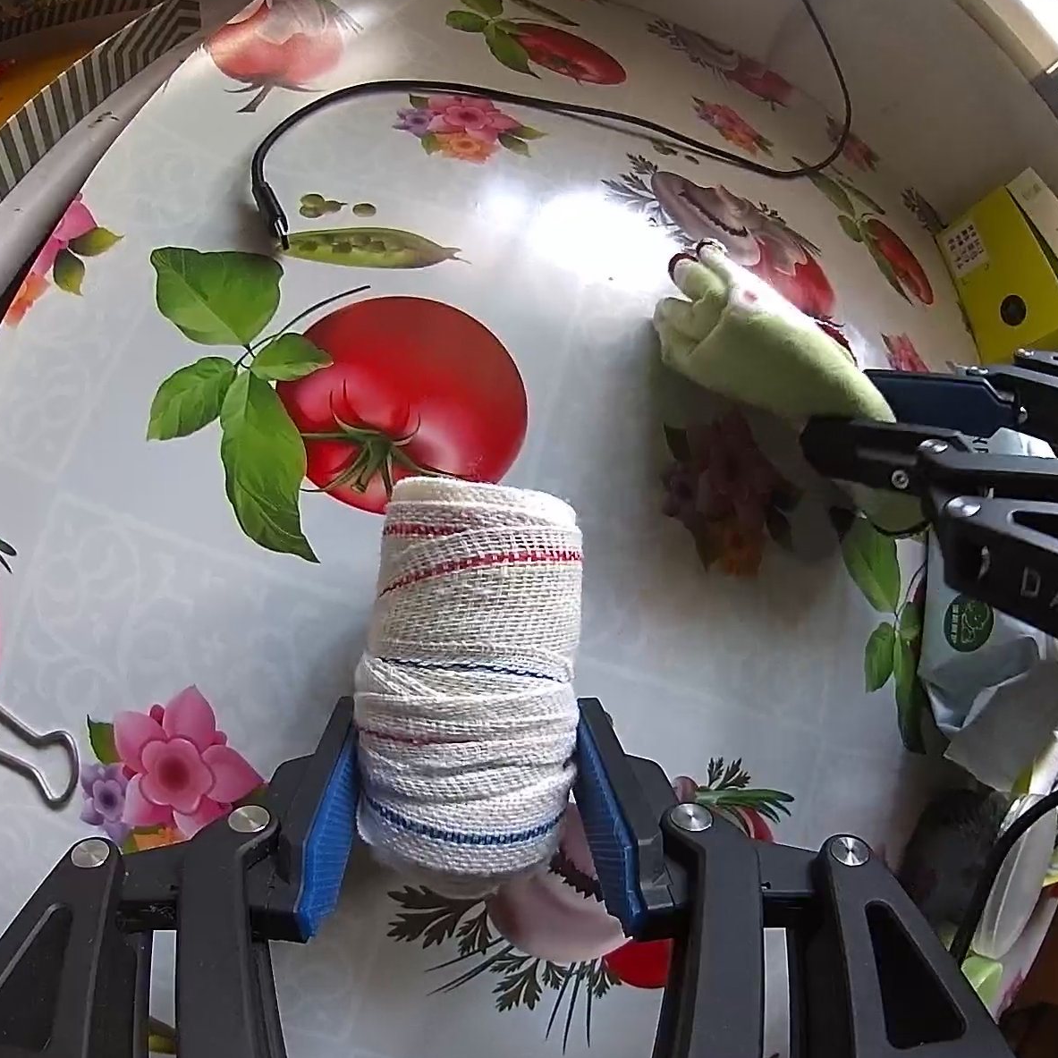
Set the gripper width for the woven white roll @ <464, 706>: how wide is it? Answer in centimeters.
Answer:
4.0
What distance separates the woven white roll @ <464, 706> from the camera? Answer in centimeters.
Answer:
9.2
